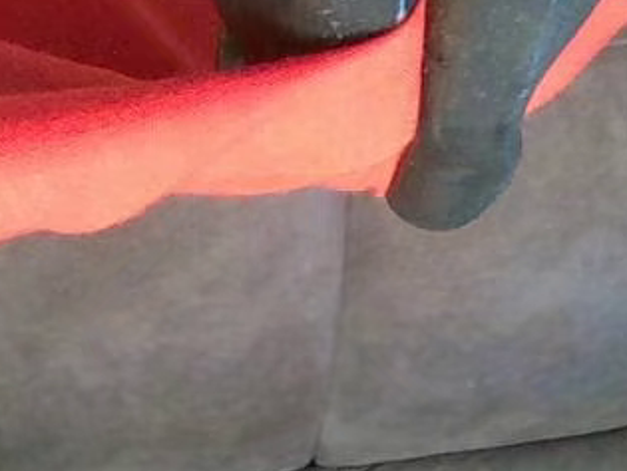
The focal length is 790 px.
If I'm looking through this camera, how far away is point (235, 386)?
692 mm

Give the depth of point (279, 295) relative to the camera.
615 mm

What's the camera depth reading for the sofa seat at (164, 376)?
648 mm

